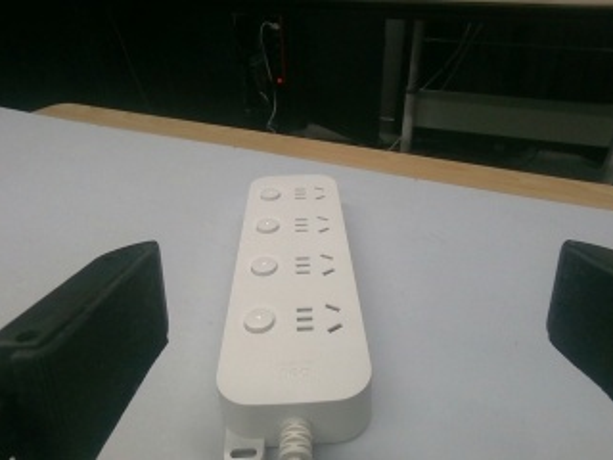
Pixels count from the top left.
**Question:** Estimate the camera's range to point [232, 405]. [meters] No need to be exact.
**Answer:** Depth: 0.17 m.

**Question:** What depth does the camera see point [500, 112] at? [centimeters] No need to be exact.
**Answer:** 168 cm, roughly.

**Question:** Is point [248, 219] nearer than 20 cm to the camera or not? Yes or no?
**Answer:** no

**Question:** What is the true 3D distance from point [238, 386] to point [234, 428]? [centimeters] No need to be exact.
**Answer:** Approximately 2 cm.

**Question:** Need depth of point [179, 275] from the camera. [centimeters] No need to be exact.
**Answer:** I'd say 28 cm.

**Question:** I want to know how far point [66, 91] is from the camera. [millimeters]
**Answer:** It's 1213 mm away.

